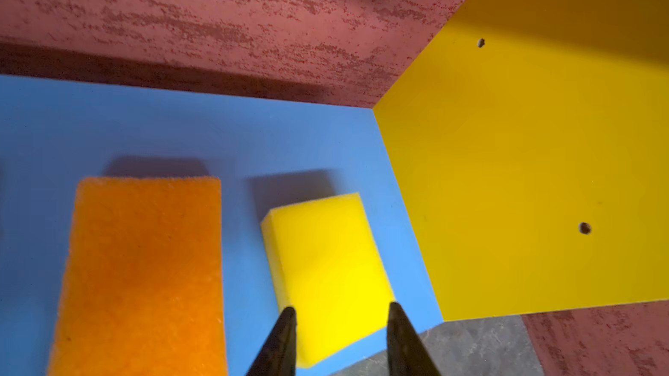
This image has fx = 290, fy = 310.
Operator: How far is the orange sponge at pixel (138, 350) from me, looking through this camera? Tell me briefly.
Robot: It's about 13.2 cm away.
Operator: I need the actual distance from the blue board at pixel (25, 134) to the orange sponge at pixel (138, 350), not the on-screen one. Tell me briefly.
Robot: It comes to 13.3 cm.
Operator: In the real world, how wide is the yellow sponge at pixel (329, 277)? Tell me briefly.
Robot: 7.2 cm
